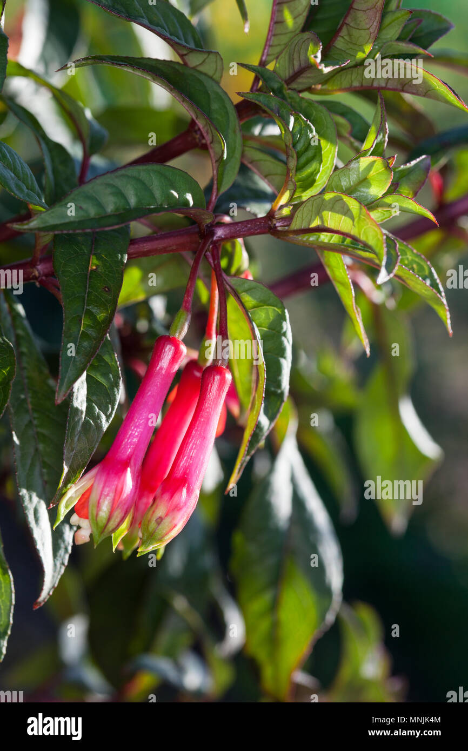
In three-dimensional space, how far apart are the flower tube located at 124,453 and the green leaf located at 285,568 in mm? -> 135 mm
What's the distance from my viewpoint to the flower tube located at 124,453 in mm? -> 179 mm
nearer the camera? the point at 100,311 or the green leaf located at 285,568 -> the point at 100,311
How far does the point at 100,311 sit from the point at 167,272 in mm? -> 78 mm
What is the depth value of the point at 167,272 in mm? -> 249 mm
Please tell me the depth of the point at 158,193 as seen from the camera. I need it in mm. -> 173 mm
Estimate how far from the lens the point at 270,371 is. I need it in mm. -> 187 mm
